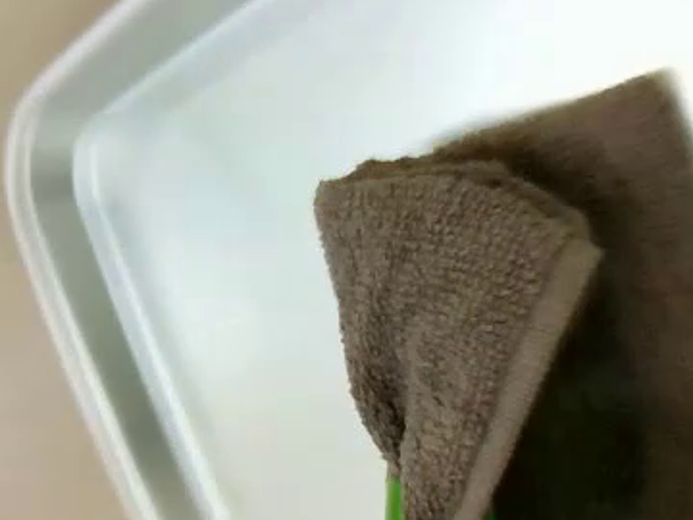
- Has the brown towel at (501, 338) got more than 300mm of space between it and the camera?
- no
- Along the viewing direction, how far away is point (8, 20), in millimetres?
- Roughly 286mm from the viewpoint.
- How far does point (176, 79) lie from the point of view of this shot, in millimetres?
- I'd say 234mm.
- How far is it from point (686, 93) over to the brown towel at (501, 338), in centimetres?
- Looks like 8.0cm.
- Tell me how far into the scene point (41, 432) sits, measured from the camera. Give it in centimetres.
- It's about 37.1cm away.
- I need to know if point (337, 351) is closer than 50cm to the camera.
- yes
